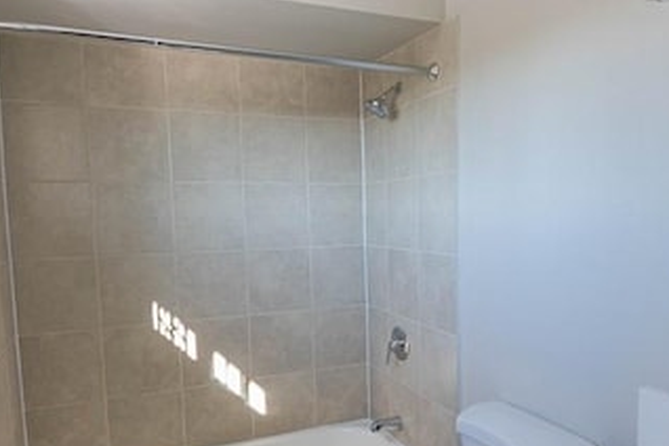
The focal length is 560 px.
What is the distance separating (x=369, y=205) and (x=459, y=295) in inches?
36.5

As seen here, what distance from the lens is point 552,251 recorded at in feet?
5.20

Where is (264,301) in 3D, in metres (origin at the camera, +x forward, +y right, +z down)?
(2.76, -0.33, 0.40)

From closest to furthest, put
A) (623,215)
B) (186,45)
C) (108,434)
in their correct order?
(623,215)
(186,45)
(108,434)

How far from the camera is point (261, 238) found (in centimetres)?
276

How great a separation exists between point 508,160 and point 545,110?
0.70 feet

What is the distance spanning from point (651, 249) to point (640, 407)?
1.28ft

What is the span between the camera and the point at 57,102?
8.12 feet

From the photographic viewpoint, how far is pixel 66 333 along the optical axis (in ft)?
8.09

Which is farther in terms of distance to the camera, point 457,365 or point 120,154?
point 120,154

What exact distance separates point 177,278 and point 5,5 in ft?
3.89

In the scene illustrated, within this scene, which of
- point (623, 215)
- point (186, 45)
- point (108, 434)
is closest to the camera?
point (623, 215)

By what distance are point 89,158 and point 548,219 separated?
190 centimetres

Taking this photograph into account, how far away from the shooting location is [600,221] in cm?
141

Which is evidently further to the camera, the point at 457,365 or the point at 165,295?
the point at 165,295

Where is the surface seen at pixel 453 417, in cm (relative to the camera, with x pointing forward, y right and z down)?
(210, 47, 77)

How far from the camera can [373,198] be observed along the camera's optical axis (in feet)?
9.21

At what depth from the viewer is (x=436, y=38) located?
2192 millimetres

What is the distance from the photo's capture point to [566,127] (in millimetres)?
1535

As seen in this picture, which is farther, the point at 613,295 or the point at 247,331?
the point at 247,331

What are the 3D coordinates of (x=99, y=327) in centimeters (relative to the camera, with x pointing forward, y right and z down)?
(252, -100, 47)

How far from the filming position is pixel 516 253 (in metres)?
1.74

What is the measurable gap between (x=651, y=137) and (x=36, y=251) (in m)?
2.29
